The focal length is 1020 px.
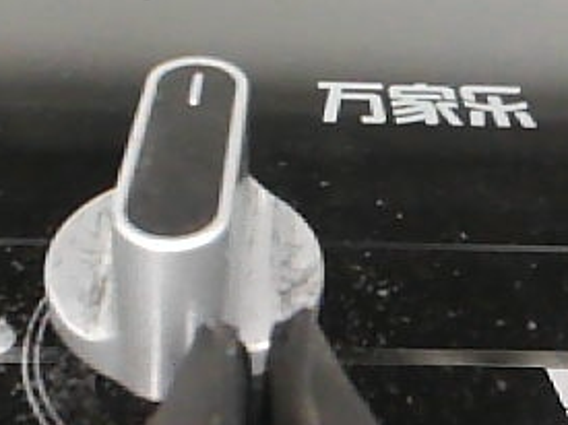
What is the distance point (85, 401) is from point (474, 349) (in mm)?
64

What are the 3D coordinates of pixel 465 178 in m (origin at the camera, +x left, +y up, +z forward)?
(-0.037, 0.007, 0.211)

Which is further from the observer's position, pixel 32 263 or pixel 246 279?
pixel 32 263

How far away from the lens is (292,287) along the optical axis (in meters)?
0.16

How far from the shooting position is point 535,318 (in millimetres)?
182

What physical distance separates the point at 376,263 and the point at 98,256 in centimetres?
5.6

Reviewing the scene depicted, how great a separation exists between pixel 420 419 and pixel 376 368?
1.2cm

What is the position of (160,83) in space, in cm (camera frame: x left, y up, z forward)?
(1.9, 2.0, 15.6)

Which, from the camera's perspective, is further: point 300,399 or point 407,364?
point 407,364

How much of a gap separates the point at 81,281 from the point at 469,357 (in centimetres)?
6.6

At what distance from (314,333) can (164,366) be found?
0.123 feet

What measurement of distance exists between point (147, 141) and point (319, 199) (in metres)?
0.07

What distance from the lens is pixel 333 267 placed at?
188 mm

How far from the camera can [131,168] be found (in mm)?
139

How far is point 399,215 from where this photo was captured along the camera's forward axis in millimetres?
201

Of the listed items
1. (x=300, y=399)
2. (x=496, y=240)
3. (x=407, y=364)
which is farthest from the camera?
(x=496, y=240)

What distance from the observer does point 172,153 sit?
14.2 cm

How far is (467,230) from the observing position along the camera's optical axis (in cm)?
19.9

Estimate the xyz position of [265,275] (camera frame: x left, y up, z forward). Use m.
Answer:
(0.003, -0.009, 0.154)

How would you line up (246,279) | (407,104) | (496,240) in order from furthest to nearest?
1. (407,104)
2. (496,240)
3. (246,279)

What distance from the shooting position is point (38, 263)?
0.18 metres

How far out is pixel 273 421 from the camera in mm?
98
